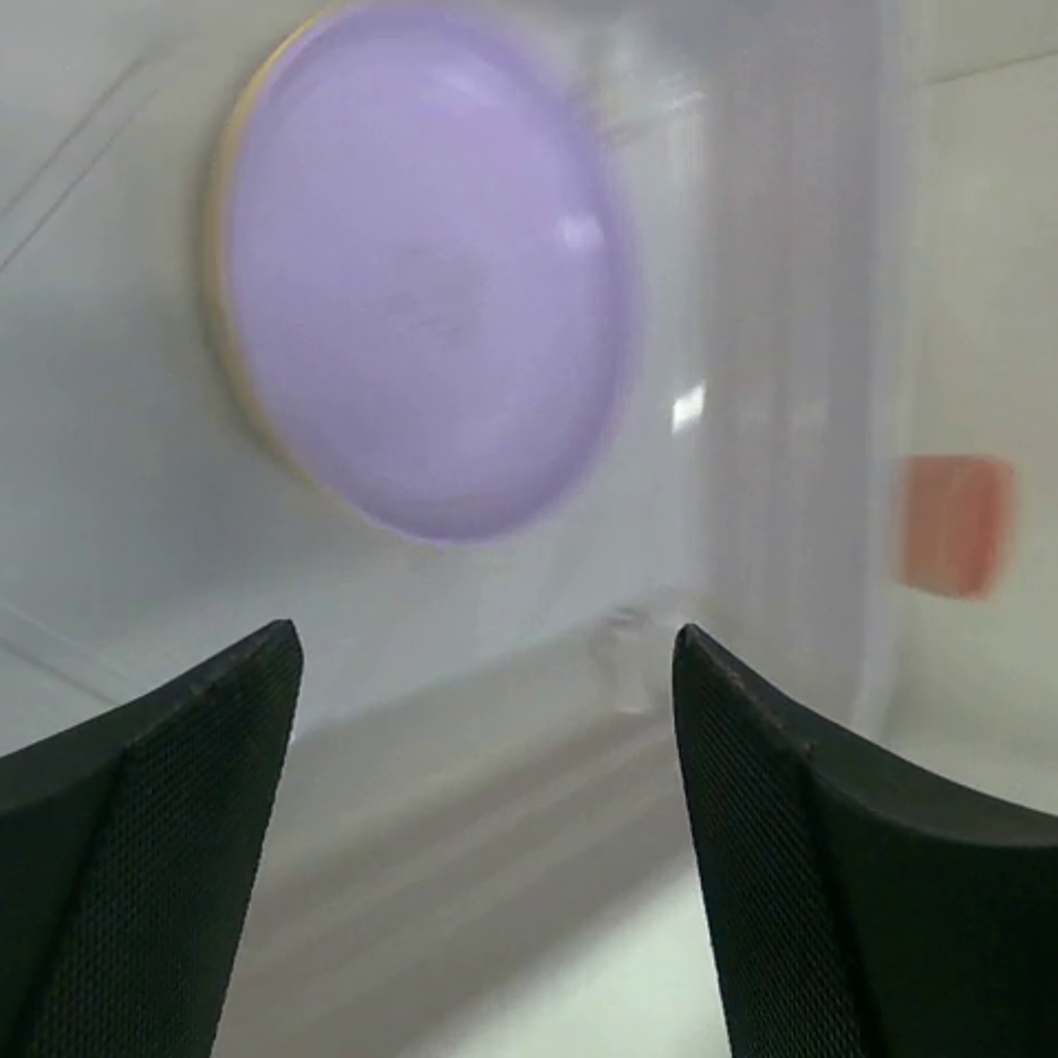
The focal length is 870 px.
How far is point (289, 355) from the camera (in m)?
0.318
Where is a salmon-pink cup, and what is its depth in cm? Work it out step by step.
Position in the image: (957, 525)
Opposite edges: (959, 455), (959, 598)
Apparent size = 598 − 455 = 143 px
Physical size ≈ 8.6 cm
Depth = focal length × physical size ÷ apparent size = 870 × 8.6 ÷ 143 = 52.3 cm
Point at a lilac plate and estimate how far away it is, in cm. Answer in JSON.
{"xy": [428, 287], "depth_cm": 35.8}
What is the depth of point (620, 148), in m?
0.442
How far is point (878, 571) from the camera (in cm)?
45.5
